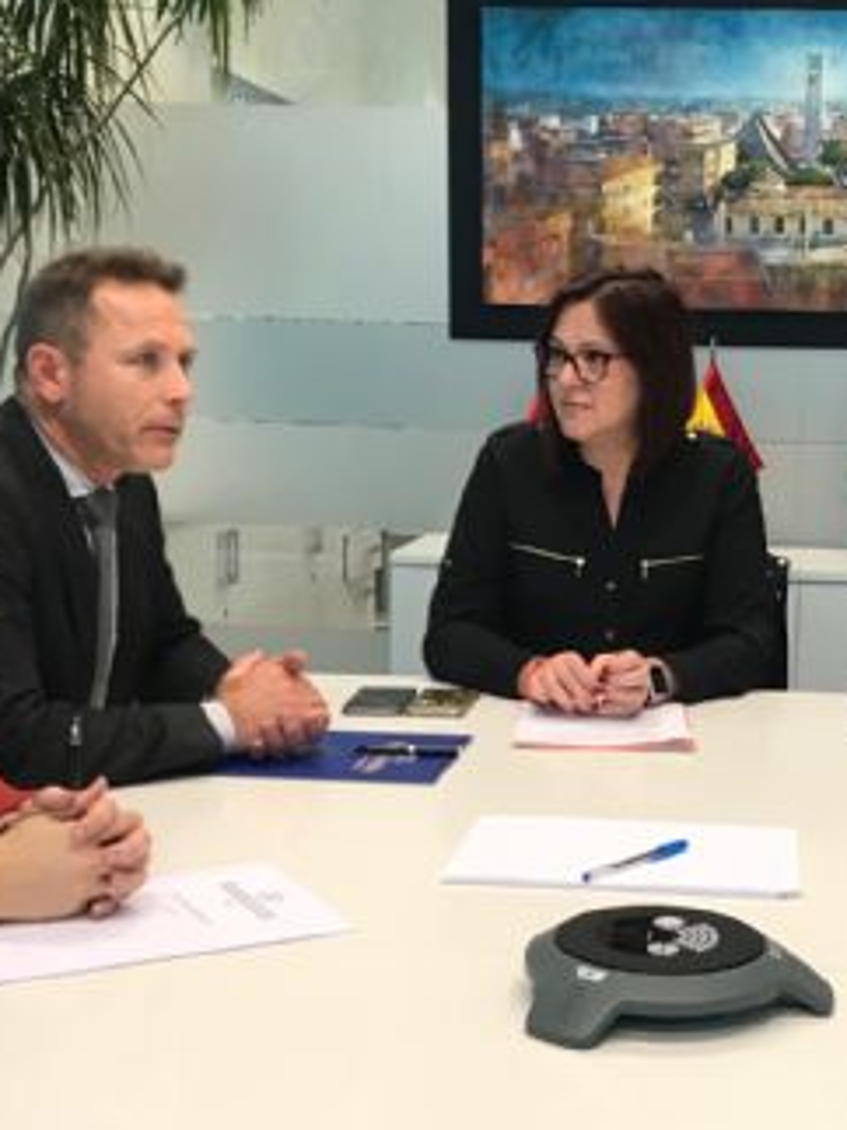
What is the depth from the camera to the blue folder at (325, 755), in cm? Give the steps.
Edge pixels: (232, 755), (456, 761)
Real size parallel to the image plane ≈ 29.3 cm
Size in pixels = √((456 − 232)² + (761 − 755)²) = 224 px
Focal length ≈ 1670 px
Distance from the camera = focal length × real size ÷ size in pixels = 1670 × 29.3 ÷ 224 = 218.4 cm
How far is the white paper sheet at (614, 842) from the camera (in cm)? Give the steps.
Edge pixels: (457, 846), (801, 864)
Real size parallel to the image plane ≈ 36.7 cm
Size in pixels = √((801 − 457)² + (864 − 846)²) = 344 px
Distance from the camera = focal length × real size ÷ size in pixels = 1670 × 36.7 ÷ 344 = 178.2 cm
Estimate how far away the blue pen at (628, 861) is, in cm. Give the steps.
Edge pixels: (580, 881), (689, 843)
Real size parallel to the image plane ≈ 12.2 cm
Size in pixels = √((689 − 580)² + (881 − 843)²) = 115 px
Distance from the camera = focal length × real size ÷ size in pixels = 1670 × 12.2 ÷ 115 = 177.2 cm
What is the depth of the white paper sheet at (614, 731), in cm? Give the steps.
Edge pixels: (512, 733), (690, 726)
Real size parallel to the image plane ≈ 25.6 cm
Size in pixels = √((690 − 512)² + (733 − 726)²) = 178 px
Distance from the camera = focal length × real size ÷ size in pixels = 1670 × 25.6 ÷ 178 = 240.2 cm
